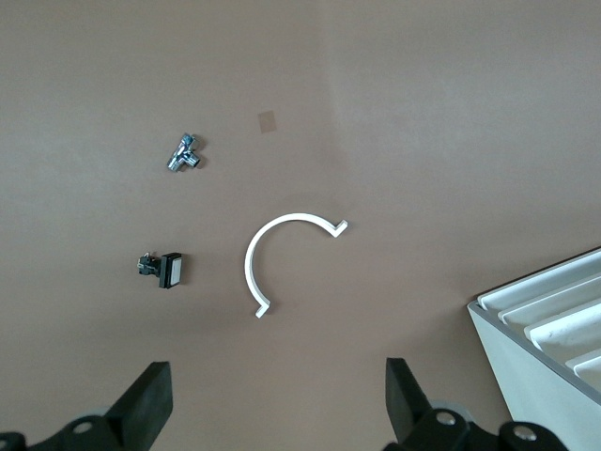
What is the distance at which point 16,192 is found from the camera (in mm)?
558

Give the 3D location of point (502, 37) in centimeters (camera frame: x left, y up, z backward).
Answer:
(-28.9, 27.9, -52.3)

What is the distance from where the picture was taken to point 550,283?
1.776 feet

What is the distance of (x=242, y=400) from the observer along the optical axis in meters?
0.595

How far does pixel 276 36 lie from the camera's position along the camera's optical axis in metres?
0.527

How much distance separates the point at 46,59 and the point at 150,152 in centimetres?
20.2

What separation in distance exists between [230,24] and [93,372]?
23.12 inches

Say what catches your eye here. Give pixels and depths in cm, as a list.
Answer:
- cabinet (554,319): 42.2 cm

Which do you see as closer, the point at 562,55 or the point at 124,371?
the point at 562,55

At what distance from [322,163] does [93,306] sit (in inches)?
16.92

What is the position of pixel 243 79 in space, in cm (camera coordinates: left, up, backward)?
(8.8, 22.1, -53.4)

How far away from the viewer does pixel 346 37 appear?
526mm

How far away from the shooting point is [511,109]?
535mm

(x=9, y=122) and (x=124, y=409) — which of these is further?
(x=9, y=122)

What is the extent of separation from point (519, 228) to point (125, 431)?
0.592m

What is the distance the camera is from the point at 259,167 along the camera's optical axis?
550 mm

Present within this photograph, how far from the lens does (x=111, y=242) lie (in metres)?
0.566

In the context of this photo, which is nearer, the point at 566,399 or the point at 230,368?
the point at 566,399
